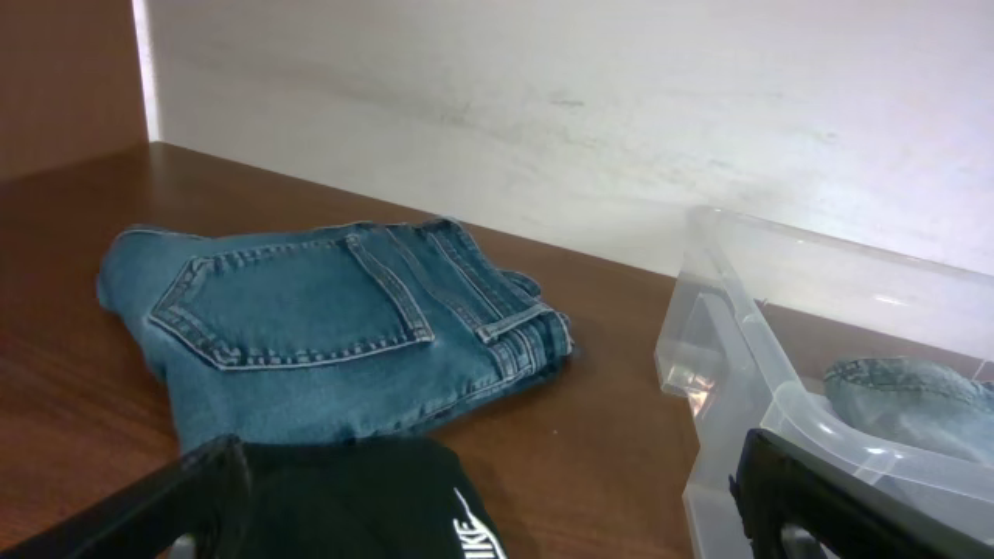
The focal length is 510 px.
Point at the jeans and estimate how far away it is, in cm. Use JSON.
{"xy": [333, 334], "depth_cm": 31.1}
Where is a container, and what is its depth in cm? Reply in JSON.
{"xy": [795, 300], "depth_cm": 42.6}
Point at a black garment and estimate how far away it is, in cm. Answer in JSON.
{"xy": [375, 499], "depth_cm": 24.5}
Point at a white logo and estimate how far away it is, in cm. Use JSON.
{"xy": [471, 536], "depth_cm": 23.7}
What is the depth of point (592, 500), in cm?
30.8
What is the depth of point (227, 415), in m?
0.253
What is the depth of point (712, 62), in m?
0.514
